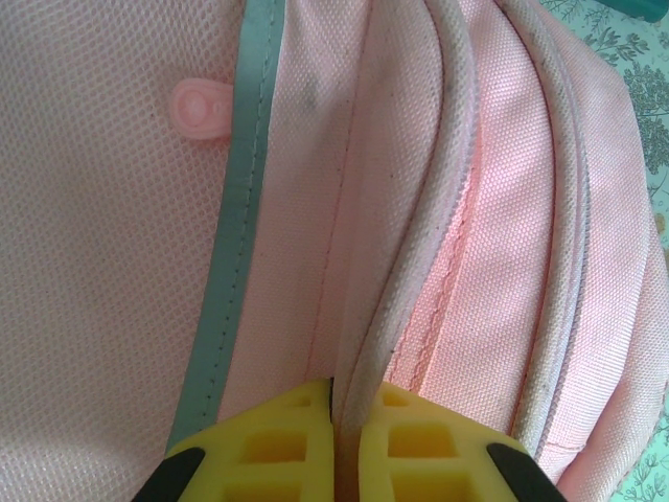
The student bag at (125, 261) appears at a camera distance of 0.10 m.
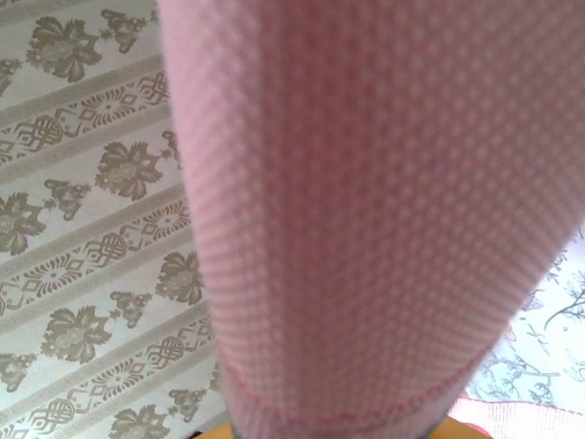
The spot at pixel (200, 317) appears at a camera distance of 0.57 m.
